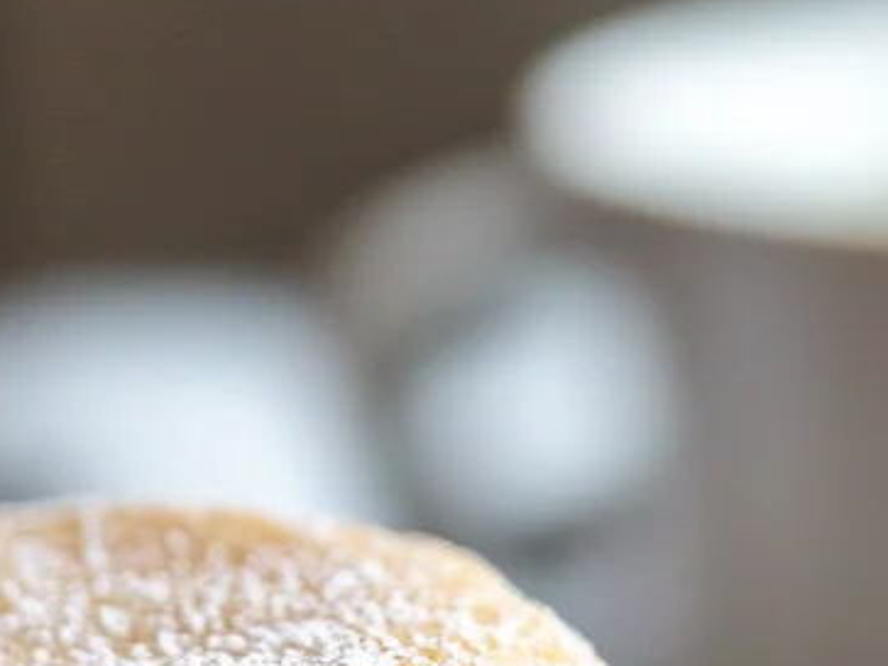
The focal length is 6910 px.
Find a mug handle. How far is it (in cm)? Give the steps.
Pixel: (500, 366)
Opposite edges: (402, 177), (598, 552)
Size in the image = sqrt((598 - 402)**2 + (552 - 177)**2) = 423 px
True size ~ 4.0 cm
Distance from the camera = focal length * true size / size in the image = 6910 * 4.0 / 423 = 65.3 cm
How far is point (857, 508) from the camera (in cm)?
60.9
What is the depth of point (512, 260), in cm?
64.4
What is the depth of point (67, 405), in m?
0.742
